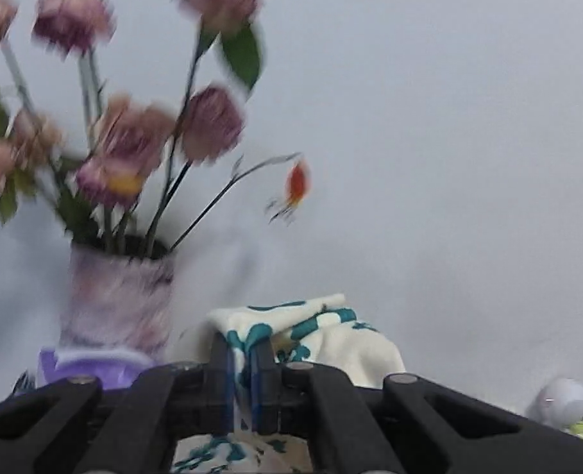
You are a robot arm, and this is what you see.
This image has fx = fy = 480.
[request] camera to the spot at x=449, y=40 distance pls
Report lengths in cm.
[reply] around 57.7 cm
[request] how much farther is the spot at x=453, y=33 compared to the spot at x=363, y=424
Report lengths in cm.
[reply] around 49.6 cm
[request] What's the camera depth reading for the spot at x=415, y=186 in cm?
[reply] around 61.6 cm
[request] Would the spot at x=414, y=274 be more than 50 cm from the camera in this shot?
[reply] yep
[request] Quick one: depth of the spot at x=215, y=226 in cm?
[reply] around 60.8 cm
